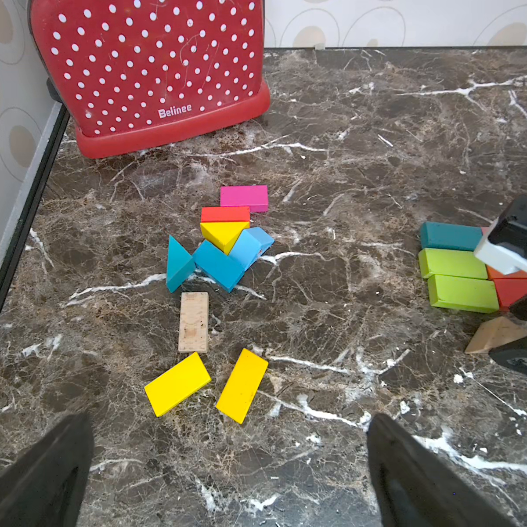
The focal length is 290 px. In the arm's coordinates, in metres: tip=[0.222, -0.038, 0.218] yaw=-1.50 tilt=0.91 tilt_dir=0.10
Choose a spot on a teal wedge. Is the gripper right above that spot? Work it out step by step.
Teal wedge: pixel (178, 265)
Going straight down, the gripper lands at: (234, 418)
Error right in the picture ≈ -0.059 m
Error up in the picture ≈ 0.142 m
Picture right, in the arm's axes = (cos(yaw), sin(yaw)) = (cos(-1.50), sin(-1.50)) = (0.071, -0.997)
Picture up, in the arm's axes = (-sin(yaw), cos(yaw)) = (0.997, 0.071)
Move = error right · picture right + error up · picture up = -0.059 · (0.071, -0.997) + 0.142 · (0.997, 0.071) = (0.137, 0.069) m
Goal = tip + move = (0.222, -0.038) + (0.137, 0.069) = (0.359, 0.031) m
Distance to move = √(0.137² + 0.069²) = 0.153 m
Lined up (within 0.02 m)? 0.153 ≥ 0.02, so no
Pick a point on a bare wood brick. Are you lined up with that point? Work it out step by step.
Bare wood brick: pixel (194, 322)
Going straight down, the gripper lands at: (234, 418)
Error right in the picture ≈ -0.041 m
Error up in the picture ≈ 0.085 m
Picture right, in the arm's axes = (cos(yaw), sin(yaw)) = (cos(-1.50), sin(-1.50)) = (0.071, -0.997)
Picture up, in the arm's axes = (-sin(yaw), cos(yaw)) = (0.997, 0.071)
Move = error right · picture right + error up · picture up = -0.041 · (0.071, -0.997) + 0.085 · (0.997, 0.071) = (0.082, 0.047) m
Goal = tip + move = (0.222, -0.038) + (0.082, 0.047) = (0.304, 0.009) m
Distance to move = √(0.082² + 0.047²) = 0.095 m
Lined up (within 0.02 m)? 0.095 ≥ 0.02, so no
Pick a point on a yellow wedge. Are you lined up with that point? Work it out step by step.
Yellow wedge: pixel (220, 234)
Going straight down, the gripper lands at: (234, 418)
Error right in the picture ≈ -0.014 m
Error up in the picture ≈ 0.176 m
Picture right, in the arm's axes = (cos(yaw), sin(yaw)) = (cos(-1.50), sin(-1.50)) = (0.071, -0.997)
Picture up, in the arm's axes = (-sin(yaw), cos(yaw)) = (0.997, 0.071)
Move = error right · picture right + error up · picture up = -0.014 · (0.071, -0.997) + 0.176 · (0.997, 0.071) = (0.174, 0.026) m
Goal = tip + move = (0.222, -0.038) + (0.174, 0.026) = (0.396, -0.012) m
Distance to move = √(0.174² + 0.026²) = 0.176 m
Lined up (within 0.02 m)? 0.176 ≥ 0.02, so no
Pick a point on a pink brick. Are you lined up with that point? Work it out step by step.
Pink brick: pixel (243, 197)
Going straight down, the gripper lands at: (234, 418)
Error right in the picture ≈ 0.015 m
Error up in the picture ≈ 0.234 m
Picture right, in the arm's axes = (cos(yaw), sin(yaw)) = (cos(-1.50), sin(-1.50)) = (0.071, -0.997)
Picture up, in the arm's axes = (-sin(yaw), cos(yaw)) = (0.997, 0.071)
Move = error right · picture right + error up · picture up = 0.015 · (0.071, -0.997) + 0.234 · (0.997, 0.071) = (0.234, 0.002) m
Goal = tip + move = (0.222, -0.038) + (0.234, 0.002) = (0.456, -0.036) m
Distance to move = √(0.234² + 0.002²) = 0.234 m
Lined up (within 0.02 m)? 0.234 ≥ 0.02, so no
